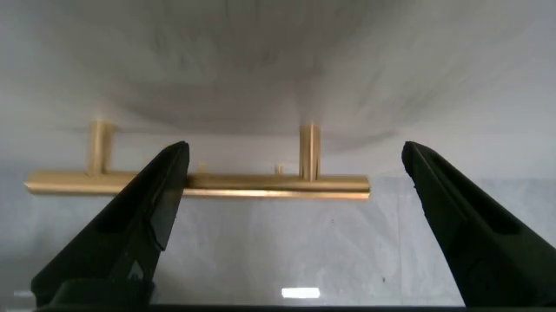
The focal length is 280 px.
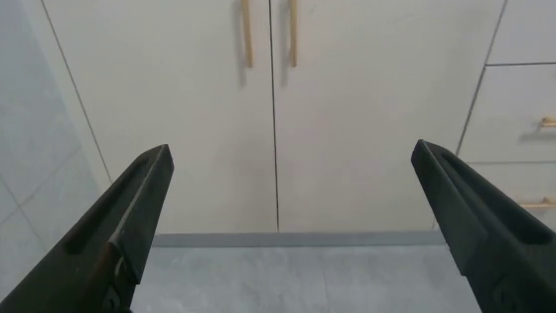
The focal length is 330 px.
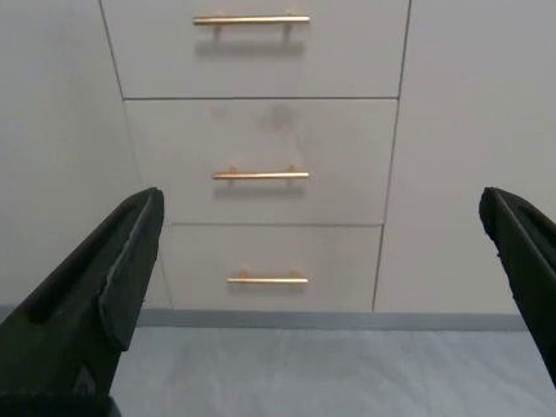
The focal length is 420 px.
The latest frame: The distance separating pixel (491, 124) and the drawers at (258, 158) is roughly 13.7 in.
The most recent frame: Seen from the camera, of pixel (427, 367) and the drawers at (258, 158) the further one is pixel (427, 367).
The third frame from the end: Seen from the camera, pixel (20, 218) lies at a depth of 20.0 in.
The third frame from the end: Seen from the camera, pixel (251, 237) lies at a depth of 20.9 in.
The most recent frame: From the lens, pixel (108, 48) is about 22.4 in away.
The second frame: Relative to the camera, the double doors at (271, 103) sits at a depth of 25.0 in.
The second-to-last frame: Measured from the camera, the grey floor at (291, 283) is 32.6 in away.
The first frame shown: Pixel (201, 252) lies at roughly 20.7 in from the camera.
